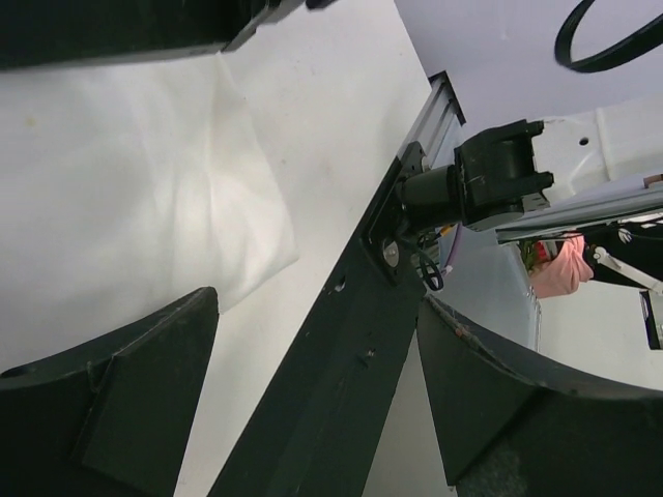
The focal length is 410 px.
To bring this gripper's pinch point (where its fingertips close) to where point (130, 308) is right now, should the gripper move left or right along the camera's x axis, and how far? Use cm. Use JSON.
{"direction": "left", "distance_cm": 7.5}

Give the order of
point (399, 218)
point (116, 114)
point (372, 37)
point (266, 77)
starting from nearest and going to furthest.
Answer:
point (116, 114) < point (266, 77) < point (399, 218) < point (372, 37)

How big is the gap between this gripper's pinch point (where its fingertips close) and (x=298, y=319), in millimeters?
155

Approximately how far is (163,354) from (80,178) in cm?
9.0

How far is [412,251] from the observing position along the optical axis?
0.44 meters

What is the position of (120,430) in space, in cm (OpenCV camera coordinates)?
(-4.3, 3.6, 8.3)

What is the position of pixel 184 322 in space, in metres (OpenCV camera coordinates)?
(-0.042, 0.020, 0.117)

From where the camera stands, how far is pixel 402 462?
1.224ft

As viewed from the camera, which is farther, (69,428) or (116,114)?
(116,114)

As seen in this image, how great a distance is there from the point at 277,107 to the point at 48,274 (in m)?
0.22

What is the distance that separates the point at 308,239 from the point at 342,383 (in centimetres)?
11.7

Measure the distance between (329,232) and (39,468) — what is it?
29.3 centimetres

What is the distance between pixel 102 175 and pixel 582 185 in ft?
1.18

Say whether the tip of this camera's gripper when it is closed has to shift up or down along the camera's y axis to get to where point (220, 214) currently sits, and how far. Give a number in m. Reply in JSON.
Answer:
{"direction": "up", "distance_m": 0.038}

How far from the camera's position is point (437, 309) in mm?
122

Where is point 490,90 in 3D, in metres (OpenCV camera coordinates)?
(0.255, -0.258, 0.640)

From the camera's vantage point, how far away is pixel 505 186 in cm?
36.2

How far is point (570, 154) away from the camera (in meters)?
0.34

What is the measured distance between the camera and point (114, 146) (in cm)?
16.1

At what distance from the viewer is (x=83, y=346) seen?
0.300ft

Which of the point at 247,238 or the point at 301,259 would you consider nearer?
the point at 247,238

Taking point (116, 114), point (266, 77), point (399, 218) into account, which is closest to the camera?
point (116, 114)

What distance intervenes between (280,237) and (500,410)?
0.647ft

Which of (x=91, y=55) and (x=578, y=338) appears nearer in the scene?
(x=91, y=55)

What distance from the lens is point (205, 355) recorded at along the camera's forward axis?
0.454 ft

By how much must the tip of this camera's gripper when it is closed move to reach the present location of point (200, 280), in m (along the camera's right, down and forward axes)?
(-0.056, -0.004, 0.045)

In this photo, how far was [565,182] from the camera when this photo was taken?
1.123 ft
